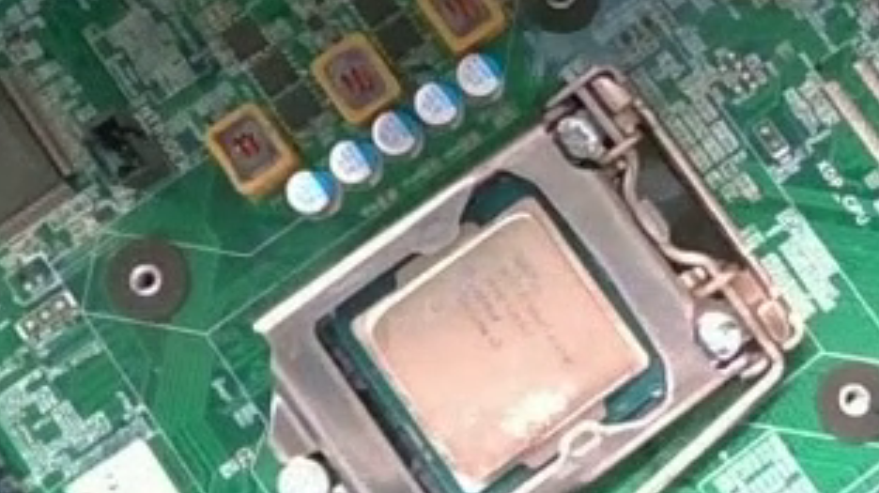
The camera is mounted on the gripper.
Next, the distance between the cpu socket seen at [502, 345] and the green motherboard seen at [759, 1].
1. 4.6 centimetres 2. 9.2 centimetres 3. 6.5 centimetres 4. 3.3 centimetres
3
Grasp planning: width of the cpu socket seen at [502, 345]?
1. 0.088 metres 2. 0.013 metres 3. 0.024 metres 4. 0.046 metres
4
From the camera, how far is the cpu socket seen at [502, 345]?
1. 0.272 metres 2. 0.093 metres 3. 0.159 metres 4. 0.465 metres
3
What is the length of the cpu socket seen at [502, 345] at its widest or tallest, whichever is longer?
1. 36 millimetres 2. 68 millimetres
2
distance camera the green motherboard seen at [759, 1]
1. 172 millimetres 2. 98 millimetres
1
